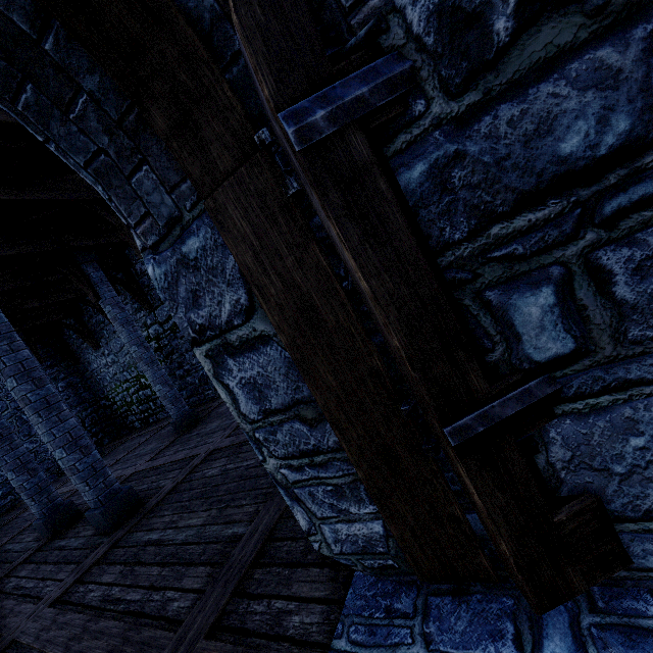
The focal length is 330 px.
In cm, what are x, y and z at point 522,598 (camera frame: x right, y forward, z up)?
(89, 148, -123)

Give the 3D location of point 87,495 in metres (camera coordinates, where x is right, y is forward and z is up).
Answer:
(-3.61, 4.93, -2.55)

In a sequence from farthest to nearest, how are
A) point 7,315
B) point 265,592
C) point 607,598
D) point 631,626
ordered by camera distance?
point 7,315
point 265,592
point 607,598
point 631,626

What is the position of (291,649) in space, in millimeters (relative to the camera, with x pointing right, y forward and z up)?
(-199, 1850, -1829)

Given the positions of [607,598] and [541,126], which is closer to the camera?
[541,126]

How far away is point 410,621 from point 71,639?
325 cm

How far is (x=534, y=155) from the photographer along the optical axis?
0.98 metres

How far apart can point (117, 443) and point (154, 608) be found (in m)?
13.2

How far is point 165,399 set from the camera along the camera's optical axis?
8922 mm

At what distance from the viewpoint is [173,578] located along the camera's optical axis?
3.03m

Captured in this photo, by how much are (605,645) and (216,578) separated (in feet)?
8.47

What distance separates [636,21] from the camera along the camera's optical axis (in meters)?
0.81

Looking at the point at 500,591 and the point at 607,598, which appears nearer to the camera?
the point at 607,598

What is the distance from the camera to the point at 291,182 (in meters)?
1.23

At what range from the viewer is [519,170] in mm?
1002

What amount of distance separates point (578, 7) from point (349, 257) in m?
0.86

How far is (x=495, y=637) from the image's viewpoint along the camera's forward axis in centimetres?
140

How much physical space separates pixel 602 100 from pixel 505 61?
0.28 metres

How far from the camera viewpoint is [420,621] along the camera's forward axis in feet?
5.26

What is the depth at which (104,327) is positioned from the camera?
13.3 meters

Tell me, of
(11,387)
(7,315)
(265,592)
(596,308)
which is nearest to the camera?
(596,308)

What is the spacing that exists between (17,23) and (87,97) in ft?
0.89

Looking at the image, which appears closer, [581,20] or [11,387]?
[581,20]
